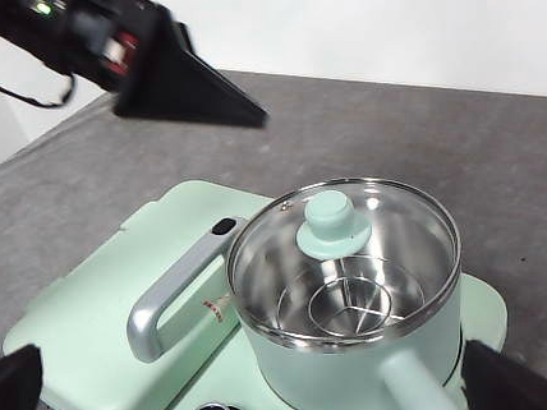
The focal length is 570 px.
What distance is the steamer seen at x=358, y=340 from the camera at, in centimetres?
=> 33.3 cm
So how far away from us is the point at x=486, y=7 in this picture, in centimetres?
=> 72.3 cm
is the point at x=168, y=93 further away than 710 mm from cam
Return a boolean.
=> false
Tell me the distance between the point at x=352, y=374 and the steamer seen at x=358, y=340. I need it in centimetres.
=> 2.8 cm
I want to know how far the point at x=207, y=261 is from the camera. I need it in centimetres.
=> 44.5 cm
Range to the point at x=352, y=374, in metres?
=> 0.348 m
